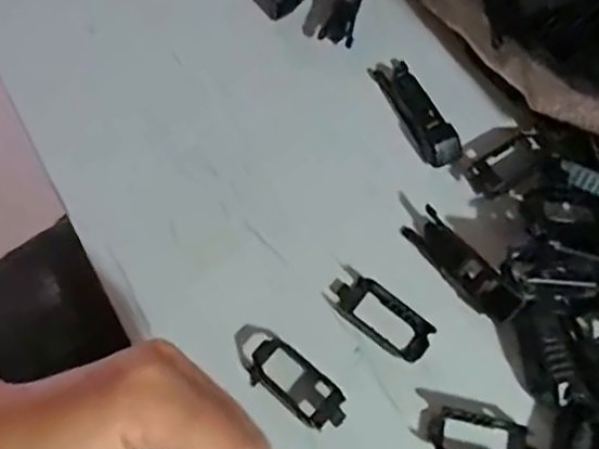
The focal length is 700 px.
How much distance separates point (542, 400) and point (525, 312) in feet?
0.14

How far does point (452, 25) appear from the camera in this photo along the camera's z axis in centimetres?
40.8

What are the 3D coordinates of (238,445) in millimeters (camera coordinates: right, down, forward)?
(-18, 66, 210)

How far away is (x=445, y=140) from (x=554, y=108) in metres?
0.06

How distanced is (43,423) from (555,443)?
0.772 ft

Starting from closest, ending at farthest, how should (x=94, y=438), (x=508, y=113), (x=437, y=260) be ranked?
1. (x=94, y=438)
2. (x=437, y=260)
3. (x=508, y=113)

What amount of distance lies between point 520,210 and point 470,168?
0.113ft

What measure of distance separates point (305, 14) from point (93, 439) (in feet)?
0.94

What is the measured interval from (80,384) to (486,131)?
0.898 ft

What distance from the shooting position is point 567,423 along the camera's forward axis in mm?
338

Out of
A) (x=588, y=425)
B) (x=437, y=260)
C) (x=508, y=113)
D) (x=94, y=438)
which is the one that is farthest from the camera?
(x=508, y=113)

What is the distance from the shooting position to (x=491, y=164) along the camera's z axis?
394 mm

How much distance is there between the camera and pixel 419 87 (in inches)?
15.44

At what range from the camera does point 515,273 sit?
1.132 ft

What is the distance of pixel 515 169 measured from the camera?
39.5cm

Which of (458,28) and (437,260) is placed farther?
(458,28)

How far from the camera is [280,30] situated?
16.26 inches

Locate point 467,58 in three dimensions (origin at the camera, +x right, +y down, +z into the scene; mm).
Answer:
(97, -96, 409)

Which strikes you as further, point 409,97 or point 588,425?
point 409,97

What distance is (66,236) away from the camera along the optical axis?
489mm

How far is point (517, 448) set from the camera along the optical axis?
1.100ft

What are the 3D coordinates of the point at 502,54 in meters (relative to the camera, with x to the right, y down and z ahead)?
(0.113, -0.095, 0.398)

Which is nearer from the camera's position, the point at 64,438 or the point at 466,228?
the point at 64,438
